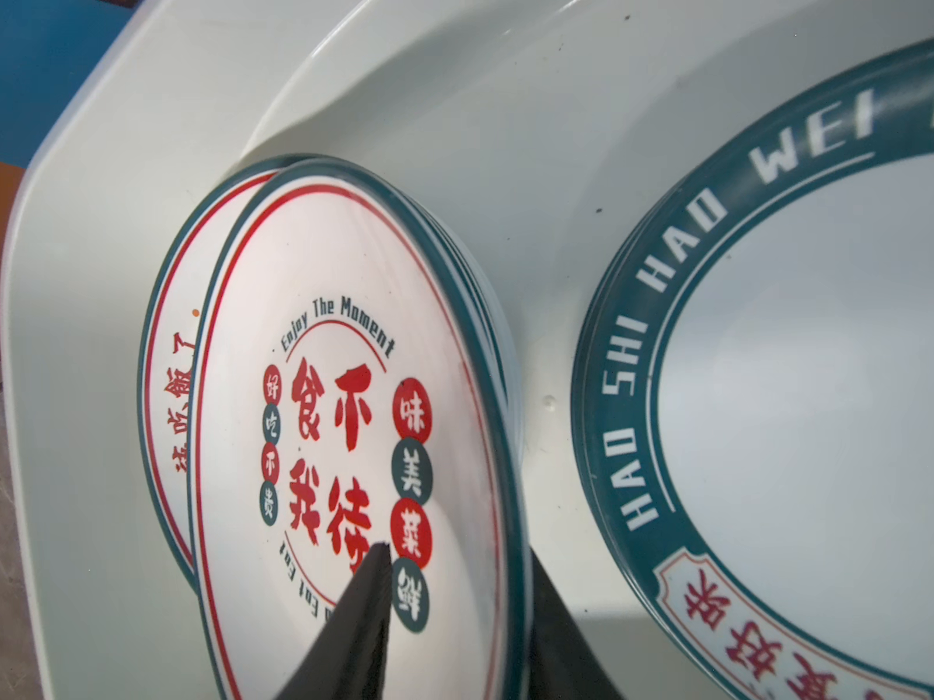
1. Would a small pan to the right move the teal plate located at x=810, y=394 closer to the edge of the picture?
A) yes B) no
B)
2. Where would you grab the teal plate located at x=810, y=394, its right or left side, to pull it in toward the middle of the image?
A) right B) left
B)
